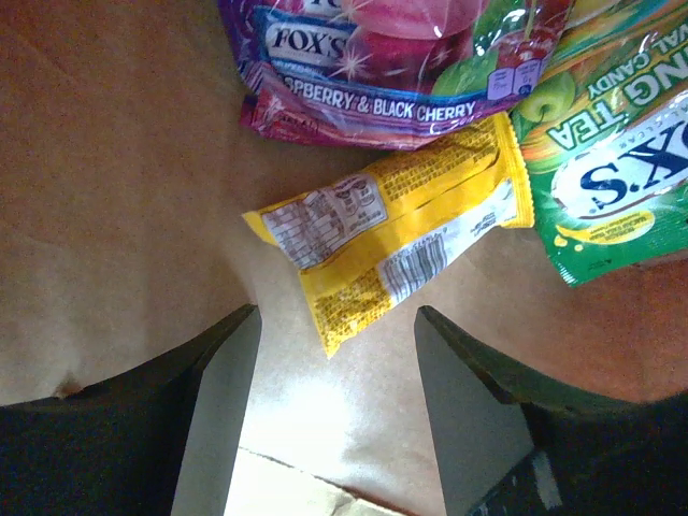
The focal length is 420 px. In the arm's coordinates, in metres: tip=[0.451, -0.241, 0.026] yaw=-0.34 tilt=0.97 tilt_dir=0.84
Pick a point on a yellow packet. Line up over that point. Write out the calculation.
Yellow packet: pixel (367, 239)
Where the gripper would land: (336, 316)
Gap right in the picture ≈ 0.004 m
Gap up in the picture ≈ 0.027 m
Picture right, in the arm's axes = (cos(yaw), sin(yaw)) = (cos(-0.34), sin(-0.34)) = (0.943, -0.333)
Picture up, in the arm's axes = (-sin(yaw), cos(yaw)) = (0.333, 0.943)
Move = gap right · picture right + gap up · picture up = 0.004 · (0.943, -0.333) + 0.027 · (0.333, 0.943) = (0.013, 0.024) m
Target = tip + move = (0.451, -0.241) + (0.013, 0.024) = (0.464, -0.217) m
Distance to move = √(0.013² + 0.024²) = 0.027 m
Lined up before the move (within 0.02 m)? 0.027 ≥ 0.02, so no
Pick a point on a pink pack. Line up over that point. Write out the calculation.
Pink pack: pixel (383, 74)
Where the gripper would land: (336, 316)
Gap right in the picture ≈ 0.007 m
Gap up in the picture ≈ 0.080 m
Picture right, in the arm's axes = (cos(yaw), sin(yaw)) = (cos(-0.34), sin(-0.34)) = (0.943, -0.333)
Picture up, in the arm's axes = (-sin(yaw), cos(yaw)) = (0.333, 0.943)
Move = gap right · picture right + gap up · picture up = 0.007 · (0.943, -0.333) + 0.080 · (0.333, 0.943) = (0.033, 0.073) m
Target = tip + move = (0.451, -0.241) + (0.033, 0.073) = (0.484, -0.168) m
Distance to move = √(0.033² + 0.073²) = 0.080 m
Lined up before the move (within 0.02 m)? 0.080 ≥ 0.02, so no
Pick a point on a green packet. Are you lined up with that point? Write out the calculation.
Green packet: pixel (600, 129)
Where the gripper would land: (336, 316)
Gap right in the picture ≈ 0.089 m
Gap up in the picture ≈ 0.069 m
Picture right, in the arm's axes = (cos(yaw), sin(yaw)) = (cos(-0.34), sin(-0.34)) = (0.943, -0.333)
Picture up, in the arm's axes = (-sin(yaw), cos(yaw)) = (0.333, 0.943)
Move = gap right · picture right + gap up · picture up = 0.089 · (0.943, -0.333) + 0.069 · (0.333, 0.943) = (0.107, 0.035) m
Target = tip + move = (0.451, -0.241) + (0.107, 0.035) = (0.558, -0.206) m
Distance to move = √(0.107² + 0.035²) = 0.113 m
Lined up (within 0.02 m)? 0.113 ≥ 0.02, so no
